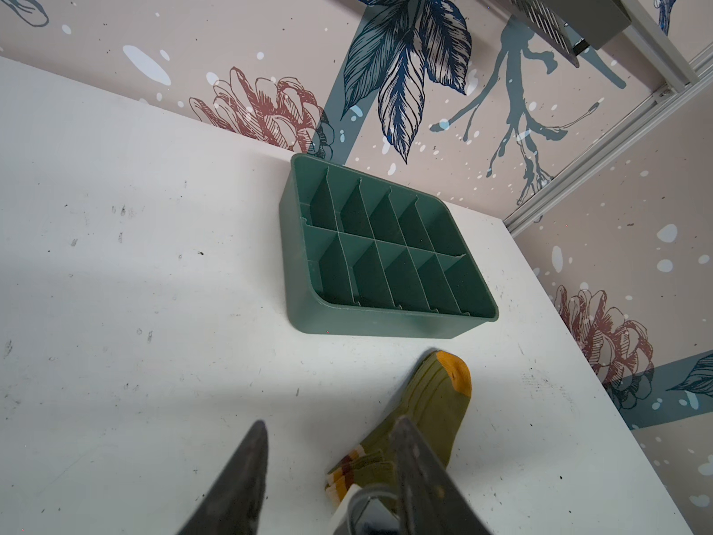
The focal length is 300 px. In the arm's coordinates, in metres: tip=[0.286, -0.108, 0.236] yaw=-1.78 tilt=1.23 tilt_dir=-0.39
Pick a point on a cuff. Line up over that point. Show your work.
Cuff: pixel (348, 473)
Where the gripper would land: (205, 504)
Gap right in the picture ≈ 0.127 m
Gap up in the picture ≈ 0.025 m
Picture right, in the arm's axes = (cos(yaw), sin(yaw)) = (cos(-1.78), sin(-1.78)) = (-0.208, -0.978)
Picture up, in the arm's axes = (-sin(yaw), cos(yaw)) = (0.978, -0.208)
Move = gap right × picture right + gap up × picture up = 0.127 × (-0.208, -0.978) + 0.025 × (0.978, -0.208) = (-0.002, -0.129) m
New position = tip + move = (0.286, -0.108) + (-0.002, -0.129) = (0.284, -0.237) m
Distance to move = √((-0.002)² + (-0.129)²) = 0.129 m
Lined up before the move (within 0.02 m)? 0.129 ≥ 0.02, so no
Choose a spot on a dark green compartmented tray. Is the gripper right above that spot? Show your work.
Dark green compartmented tray: pixel (367, 324)
Where the gripper would land: (205, 504)
Gap right in the picture ≈ 0.139 m
Gap up in the picture ≈ 0.162 m
Picture right, in the arm's axes = (cos(yaw), sin(yaw)) = (cos(-1.78), sin(-1.78)) = (-0.208, -0.978)
Picture up, in the arm's axes = (-sin(yaw), cos(yaw)) = (0.978, -0.208)
Move = gap right × picture right + gap up × picture up = 0.139 × (-0.208, -0.978) + 0.162 × (0.978, -0.208) = (0.130, -0.170) m
New position = tip + move = (0.286, -0.108) + (0.130, -0.170) = (0.416, -0.278) m
Distance to move = √(0.130² + (-0.170)²) = 0.214 m
Lined up (within 0.02 m)? 0.214 ≥ 0.02, so no
